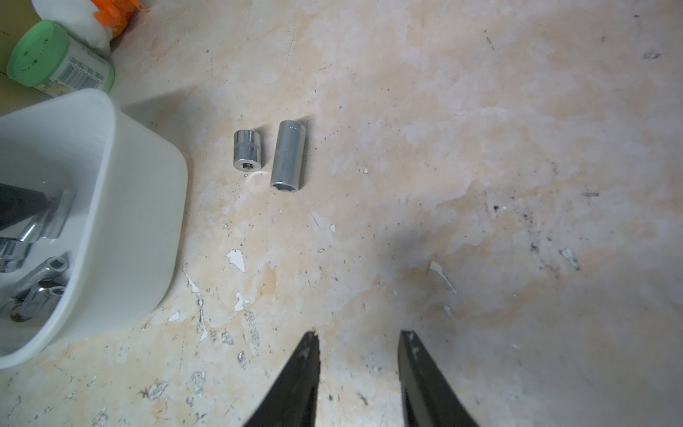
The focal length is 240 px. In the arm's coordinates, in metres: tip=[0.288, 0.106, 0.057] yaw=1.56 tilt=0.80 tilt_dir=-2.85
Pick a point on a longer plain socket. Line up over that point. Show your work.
Longer plain socket: pixel (289, 155)
Where the gripper would land: (376, 326)
Gap right in the picture ~ -0.056 m
Gap up in the picture ~ 0.102 m
Picture right, in the arm's axes = (cos(yaw), sin(yaw)) = (cos(1.56), sin(1.56)) = (0.011, 1.000)
Picture up, in the arm's axes = (-sin(yaw), cos(yaw)) = (-1.000, 0.011)
Move = gap right * picture right + gap up * picture up = -0.056 * (0.011, 1.000) + 0.102 * (-1.000, 0.011) = (-0.103, -0.055) m
New position = tip + move = (0.288, 0.106) + (-0.103, -0.055) = (0.185, 0.051) m
Length of the move = sqrt((-0.103)**2 + (-0.055)**2) = 0.117 m
Lined up before moving (within 0.02 m)? 0.117 >= 0.02, so no
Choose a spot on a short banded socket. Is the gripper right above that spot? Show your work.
Short banded socket: pixel (246, 149)
Where the gripper would land: (376, 326)
Gap right in the picture ~ -0.092 m
Gap up in the picture ~ 0.112 m
Picture right, in the arm's axes = (cos(yaw), sin(yaw)) = (cos(1.56), sin(1.56)) = (0.011, 1.000)
Picture up, in the arm's axes = (-sin(yaw), cos(yaw)) = (-1.000, 0.011)
Move = gap right * picture right + gap up * picture up = -0.092 * (0.011, 1.000) + 0.112 * (-1.000, 0.011) = (-0.113, -0.091) m
New position = tip + move = (0.288, 0.106) + (-0.113, -0.091) = (0.175, 0.015) m
Length of the move = sqrt((-0.113)**2 + (-0.091)**2) = 0.145 m
Lined up (within 0.02 m)? 0.145 >= 0.02, so no
